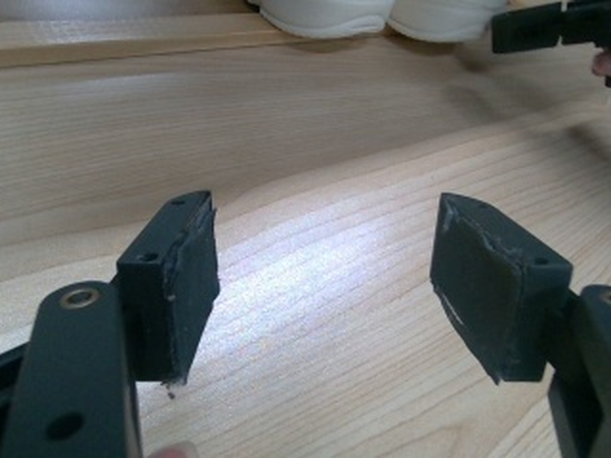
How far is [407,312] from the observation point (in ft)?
0.593

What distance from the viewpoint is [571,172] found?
11.15 inches

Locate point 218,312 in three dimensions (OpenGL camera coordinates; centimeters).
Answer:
(-3.3, -3.1, -15.5)

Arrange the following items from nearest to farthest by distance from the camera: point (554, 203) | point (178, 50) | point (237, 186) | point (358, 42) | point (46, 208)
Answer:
point (46, 208) < point (237, 186) < point (178, 50) < point (554, 203) < point (358, 42)

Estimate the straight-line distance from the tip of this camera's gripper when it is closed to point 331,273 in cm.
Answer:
7.0

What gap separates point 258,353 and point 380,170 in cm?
12.2

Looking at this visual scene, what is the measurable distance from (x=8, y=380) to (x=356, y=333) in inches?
4.89

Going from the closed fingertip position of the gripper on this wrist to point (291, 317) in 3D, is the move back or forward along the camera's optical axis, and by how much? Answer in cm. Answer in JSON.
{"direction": "forward", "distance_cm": 5.1}

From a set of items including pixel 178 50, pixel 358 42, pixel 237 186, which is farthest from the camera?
pixel 358 42

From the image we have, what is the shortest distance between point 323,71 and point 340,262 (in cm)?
13.7

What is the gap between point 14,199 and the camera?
155mm

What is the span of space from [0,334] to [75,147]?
0.272 ft

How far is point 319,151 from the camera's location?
220mm

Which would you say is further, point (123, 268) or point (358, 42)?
point (358, 42)

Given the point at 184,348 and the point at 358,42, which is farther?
the point at 358,42

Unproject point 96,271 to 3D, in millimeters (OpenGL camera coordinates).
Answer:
(-76, -16, -149)

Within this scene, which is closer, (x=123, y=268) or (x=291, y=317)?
(x=123, y=268)

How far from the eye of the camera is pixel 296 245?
0.599ft

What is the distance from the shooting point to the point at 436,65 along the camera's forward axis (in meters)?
0.309

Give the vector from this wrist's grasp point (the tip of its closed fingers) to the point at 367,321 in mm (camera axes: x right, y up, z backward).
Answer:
(17, -36, -60)

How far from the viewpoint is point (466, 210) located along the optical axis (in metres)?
0.097

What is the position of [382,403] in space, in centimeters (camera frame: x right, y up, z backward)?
(2.9, -6.5, -15.5)

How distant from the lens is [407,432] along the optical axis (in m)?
0.152

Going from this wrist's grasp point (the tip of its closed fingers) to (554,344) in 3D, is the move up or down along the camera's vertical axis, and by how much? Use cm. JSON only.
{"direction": "down", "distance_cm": 1.9}

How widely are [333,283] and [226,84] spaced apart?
126mm

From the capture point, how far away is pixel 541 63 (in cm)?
36.8
